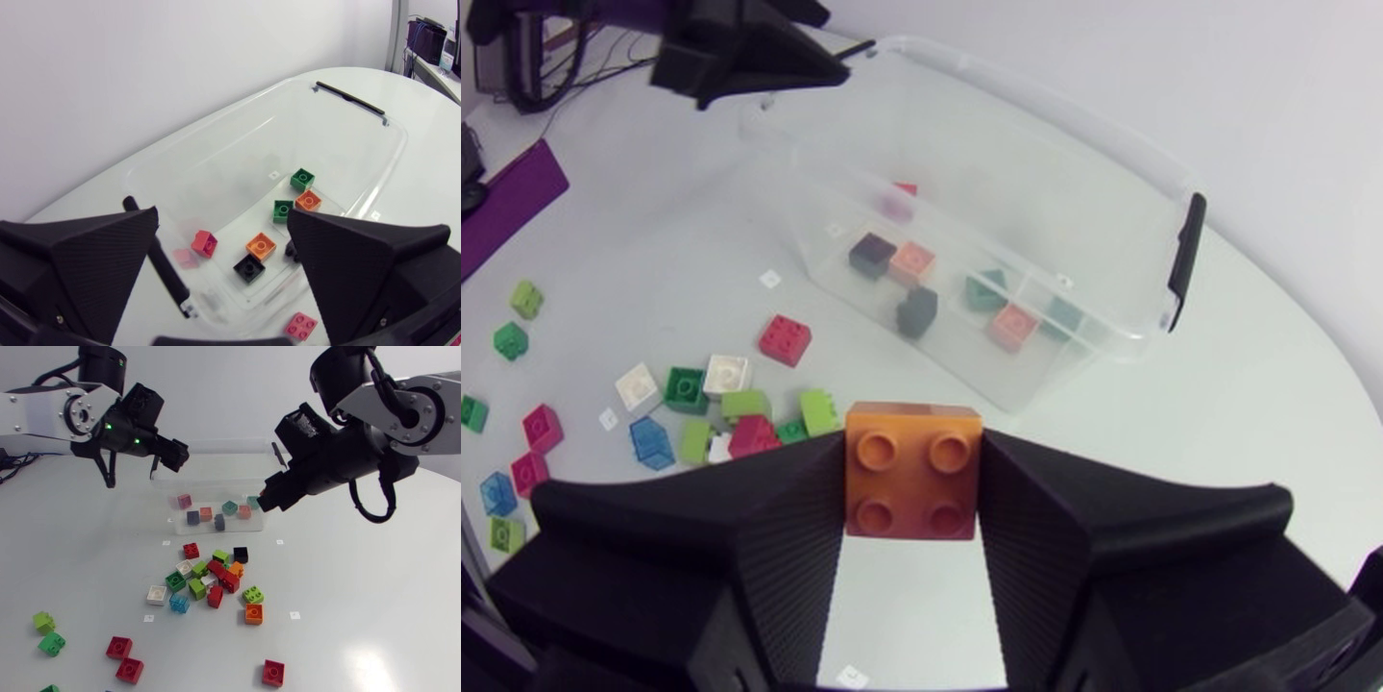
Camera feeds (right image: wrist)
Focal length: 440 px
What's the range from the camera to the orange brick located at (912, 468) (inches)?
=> Approx. 4 inches.
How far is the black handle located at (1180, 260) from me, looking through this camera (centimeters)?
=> Approx. 20 centimeters.
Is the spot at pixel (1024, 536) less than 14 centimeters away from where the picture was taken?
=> Yes.
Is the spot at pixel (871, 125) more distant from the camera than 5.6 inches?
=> Yes.
